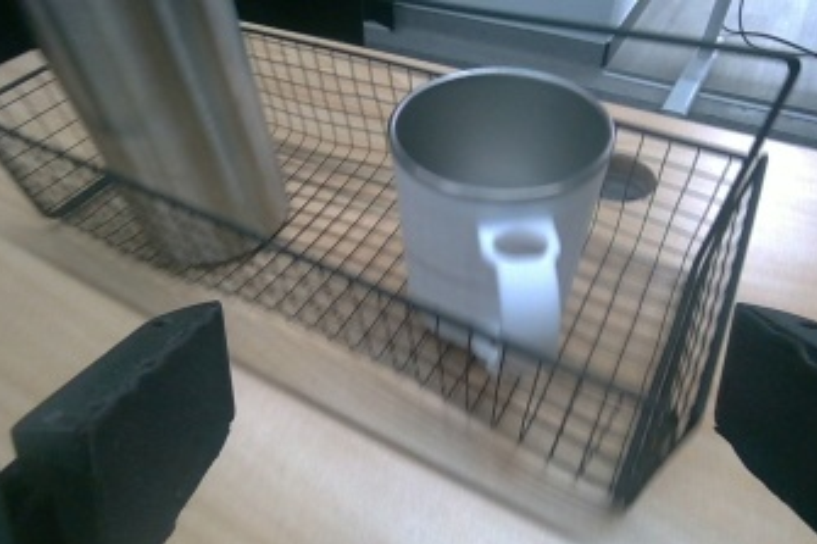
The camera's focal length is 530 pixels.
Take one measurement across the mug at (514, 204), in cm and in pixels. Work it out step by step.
True span ~ 7.7 cm
Endpoints: (397, 172), (589, 226)
Apparent span = sqrt((589 - 397)**2 + (226 - 172)**2) = 199 px
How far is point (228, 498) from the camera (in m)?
0.220
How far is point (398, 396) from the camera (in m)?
0.247
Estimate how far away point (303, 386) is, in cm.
25.3
